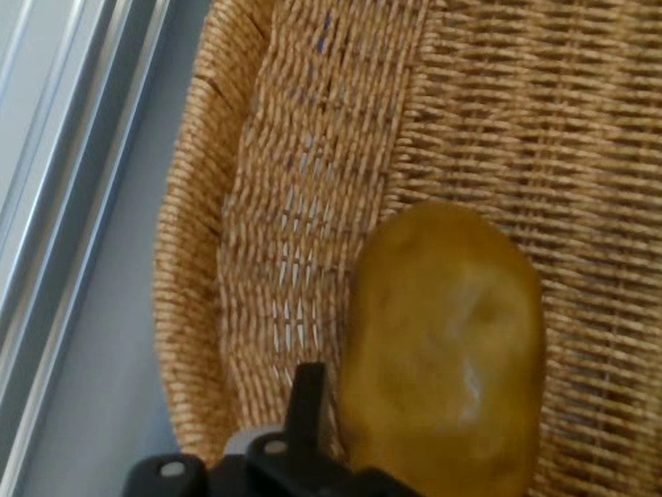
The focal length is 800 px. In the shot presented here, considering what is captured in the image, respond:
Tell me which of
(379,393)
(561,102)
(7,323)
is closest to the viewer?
(379,393)

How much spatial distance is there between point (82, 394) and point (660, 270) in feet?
0.85

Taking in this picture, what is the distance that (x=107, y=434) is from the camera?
0.37 m

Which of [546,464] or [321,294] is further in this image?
[321,294]

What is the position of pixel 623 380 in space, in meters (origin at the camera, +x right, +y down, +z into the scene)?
(0.090, 0.041, 0.244)

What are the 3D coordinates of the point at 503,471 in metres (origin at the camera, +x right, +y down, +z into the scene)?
(0.045, 0.058, 0.207)

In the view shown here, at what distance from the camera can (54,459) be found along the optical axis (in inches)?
14.78

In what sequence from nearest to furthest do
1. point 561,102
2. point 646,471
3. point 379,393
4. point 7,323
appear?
point 379,393 → point 646,471 → point 561,102 → point 7,323

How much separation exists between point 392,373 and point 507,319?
3.4 centimetres

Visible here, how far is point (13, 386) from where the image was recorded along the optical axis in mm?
362

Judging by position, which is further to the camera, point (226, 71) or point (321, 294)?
point (321, 294)

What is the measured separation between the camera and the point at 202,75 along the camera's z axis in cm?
23.4

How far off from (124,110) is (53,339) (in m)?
0.11

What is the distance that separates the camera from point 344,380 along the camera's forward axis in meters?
0.22

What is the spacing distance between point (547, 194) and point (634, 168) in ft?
0.09

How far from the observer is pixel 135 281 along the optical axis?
0.38 meters

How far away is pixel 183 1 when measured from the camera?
40.0 cm

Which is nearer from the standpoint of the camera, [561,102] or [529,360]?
[529,360]

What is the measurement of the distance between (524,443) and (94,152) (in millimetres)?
254

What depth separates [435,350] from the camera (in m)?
0.21

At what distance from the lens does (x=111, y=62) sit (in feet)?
1.24

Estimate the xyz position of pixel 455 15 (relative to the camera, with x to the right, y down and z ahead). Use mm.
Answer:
(45, -84, 285)
